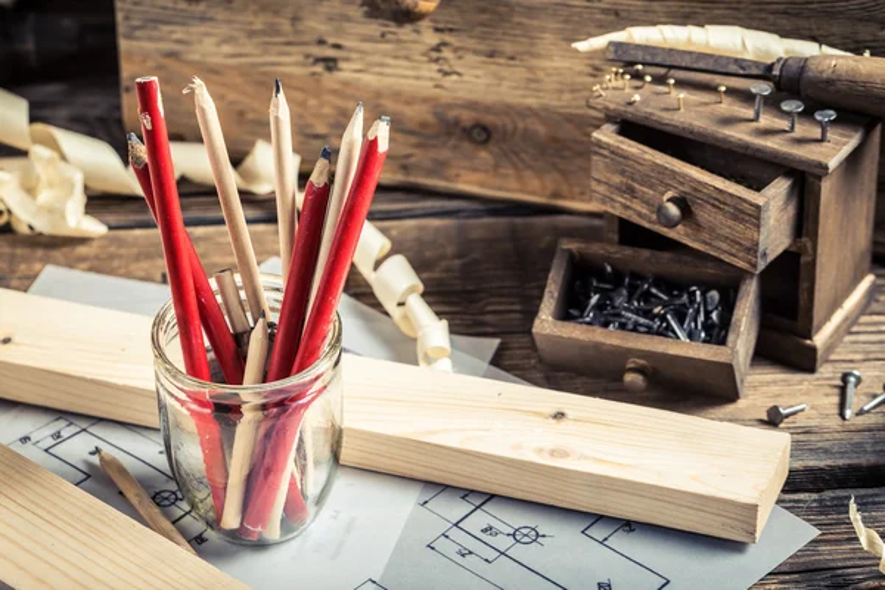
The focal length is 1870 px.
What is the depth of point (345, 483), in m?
0.822
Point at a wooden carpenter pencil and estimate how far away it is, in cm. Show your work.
Position in the image: (180, 276)
Opposite edges: (145, 77), (220, 515)
Size in pixels = √((220 - 145)² + (515 - 77)²) = 444 px
Real size ≈ 17.4 cm
Depth = focal length × real size / size in pixels = 1870 × 17.4 / 444 = 73.3 cm
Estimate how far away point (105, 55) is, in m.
1.186
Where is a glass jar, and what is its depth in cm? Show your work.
Position in the image: (250, 435)
Opposite edges: (170, 303), (294, 536)
Size in pixels = √((294 - 170)² + (536 - 303)²) = 264 px
Real size ≈ 10.8 cm
Depth = focal length × real size / size in pixels = 1870 × 10.8 / 264 = 76.5 cm
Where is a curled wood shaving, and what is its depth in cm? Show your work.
Position in the image: (711, 40)
Opposite edges: (573, 43), (847, 52)
Size in pixels = √((847 - 573)² + (52 - 43)²) = 274 px
Real size ≈ 13.4 cm
Depth = focal length × real size / size in pixels = 1870 × 13.4 / 274 = 91.5 cm
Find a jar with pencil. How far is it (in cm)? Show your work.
Position in the image: (257, 325)
Opposite edges: (252, 542), (275, 86)
Size in pixels = √((275 - 252)² + (542 - 86)²) = 457 px
Real size ≈ 18.4 cm
Depth = focal length × real size / size in pixels = 1870 × 18.4 / 457 = 75.3 cm
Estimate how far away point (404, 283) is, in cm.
93.6
